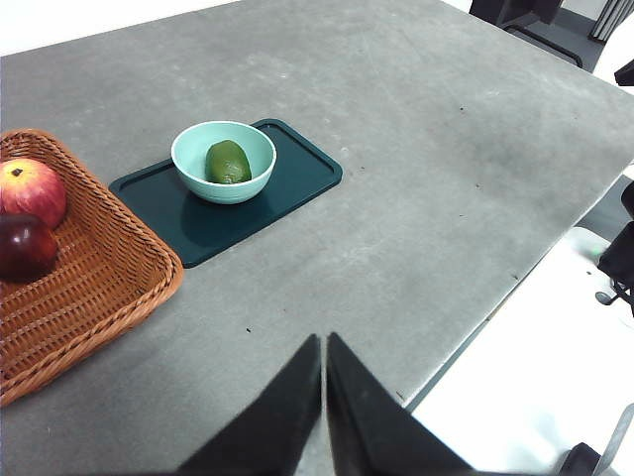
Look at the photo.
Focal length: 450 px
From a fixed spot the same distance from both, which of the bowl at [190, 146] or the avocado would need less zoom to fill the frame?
the bowl
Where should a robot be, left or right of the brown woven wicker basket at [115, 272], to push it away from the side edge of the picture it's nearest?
left
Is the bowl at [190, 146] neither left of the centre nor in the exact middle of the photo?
no
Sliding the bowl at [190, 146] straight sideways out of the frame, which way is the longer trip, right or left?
right
